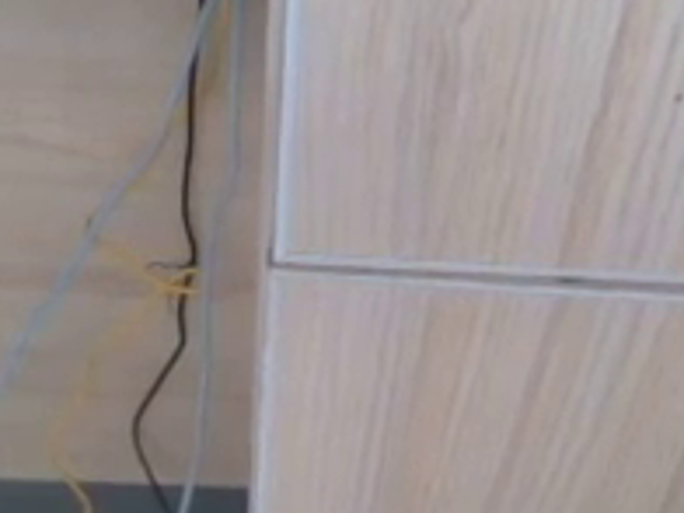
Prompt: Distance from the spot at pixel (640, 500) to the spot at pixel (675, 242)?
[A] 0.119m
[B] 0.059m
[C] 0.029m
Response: A

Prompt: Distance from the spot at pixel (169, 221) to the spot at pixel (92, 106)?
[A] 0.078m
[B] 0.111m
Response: B

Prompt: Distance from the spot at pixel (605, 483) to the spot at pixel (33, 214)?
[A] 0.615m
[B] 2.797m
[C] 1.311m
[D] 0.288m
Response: A

